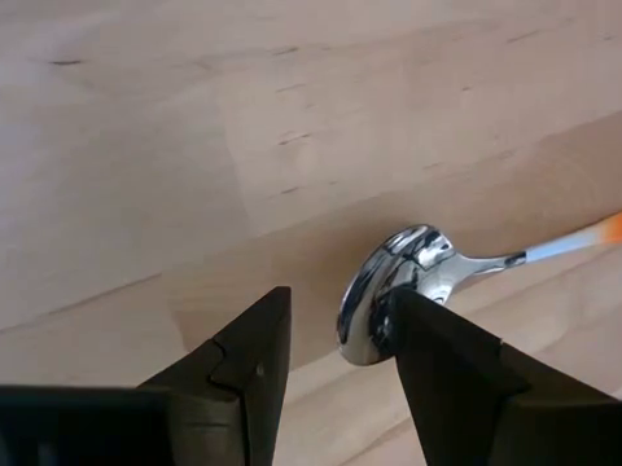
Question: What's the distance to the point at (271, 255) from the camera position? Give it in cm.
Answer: 12.6 centimetres.

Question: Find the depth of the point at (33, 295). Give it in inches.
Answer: 3.9 inches.

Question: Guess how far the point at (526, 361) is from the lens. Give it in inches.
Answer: 2.7 inches.

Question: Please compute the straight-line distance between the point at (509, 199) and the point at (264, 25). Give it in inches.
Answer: 4.4 inches.

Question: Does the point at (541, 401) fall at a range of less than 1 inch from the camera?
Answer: No.

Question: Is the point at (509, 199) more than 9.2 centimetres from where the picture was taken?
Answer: Yes.

